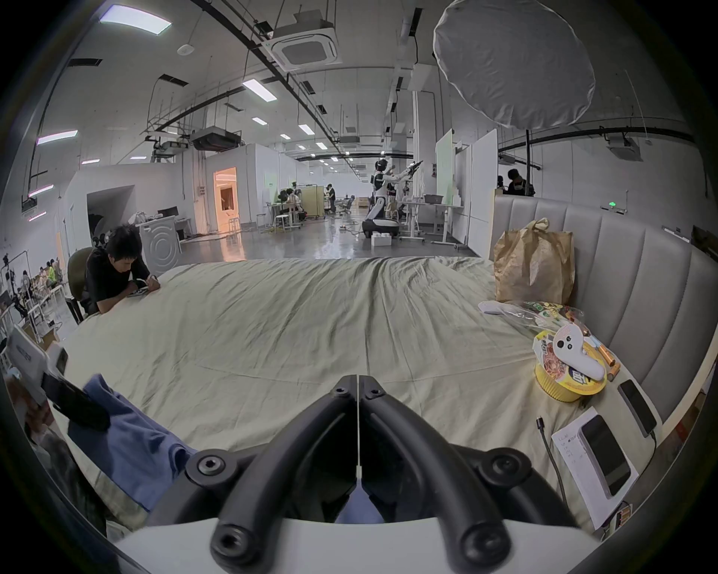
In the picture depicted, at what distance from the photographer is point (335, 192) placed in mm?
6545

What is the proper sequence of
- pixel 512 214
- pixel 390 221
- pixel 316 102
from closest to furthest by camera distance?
pixel 512 214 < pixel 390 221 < pixel 316 102

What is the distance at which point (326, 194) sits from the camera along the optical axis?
259.57 inches

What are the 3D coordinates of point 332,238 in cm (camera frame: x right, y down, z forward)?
(-55.3, -99.1, 424.8)

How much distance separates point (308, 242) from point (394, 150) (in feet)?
15.715

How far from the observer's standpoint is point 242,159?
546.7 centimetres

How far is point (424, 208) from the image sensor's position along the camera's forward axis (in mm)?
4794

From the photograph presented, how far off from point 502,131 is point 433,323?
8.955 m

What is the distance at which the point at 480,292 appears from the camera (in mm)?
642

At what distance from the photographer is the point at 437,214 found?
4.804 metres

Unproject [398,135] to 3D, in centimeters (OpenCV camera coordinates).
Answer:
(130.2, -507.9, 583.4)

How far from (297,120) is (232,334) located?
7.645 m

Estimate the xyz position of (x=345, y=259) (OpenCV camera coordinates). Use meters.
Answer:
(-0.066, -0.134, 1.015)

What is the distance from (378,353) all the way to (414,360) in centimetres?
7.3

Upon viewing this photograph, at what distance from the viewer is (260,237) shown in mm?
4917

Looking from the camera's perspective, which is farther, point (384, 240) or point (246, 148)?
point (246, 148)

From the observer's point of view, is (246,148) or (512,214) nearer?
(512,214)

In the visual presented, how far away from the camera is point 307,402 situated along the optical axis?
0.300 metres

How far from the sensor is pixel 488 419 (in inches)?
9.75

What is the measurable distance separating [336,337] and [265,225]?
6811 mm

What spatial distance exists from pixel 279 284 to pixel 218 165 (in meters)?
7.774

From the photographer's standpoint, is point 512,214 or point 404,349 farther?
point 512,214

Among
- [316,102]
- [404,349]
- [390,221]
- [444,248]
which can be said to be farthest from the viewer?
[316,102]
